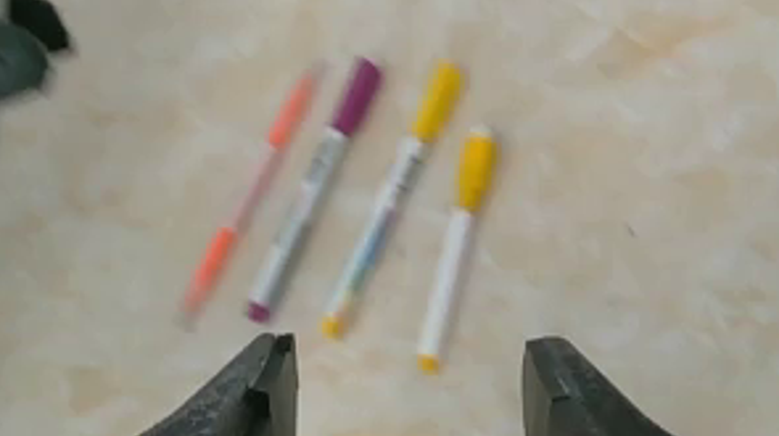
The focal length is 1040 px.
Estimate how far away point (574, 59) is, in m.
0.474
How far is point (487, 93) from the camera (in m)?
0.487
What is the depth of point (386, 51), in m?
0.528
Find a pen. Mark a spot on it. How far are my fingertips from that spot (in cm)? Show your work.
Where the fingertips would meet: pixel (412, 354), depth ≈ 14.9 cm
Pen: pixel (447, 80), depth ≈ 49.0 cm
Forward = object depth - fingertip depth = 49.0 - 14.9 = 34.1 cm
Right of the fingertips ≈ 0.8 cm
Down from the fingertips ≈ -8.3 cm
Distance = √(forward² + right² + down²) = √(34.1² + 0.8² + (-8.3)²) = 35.1 cm
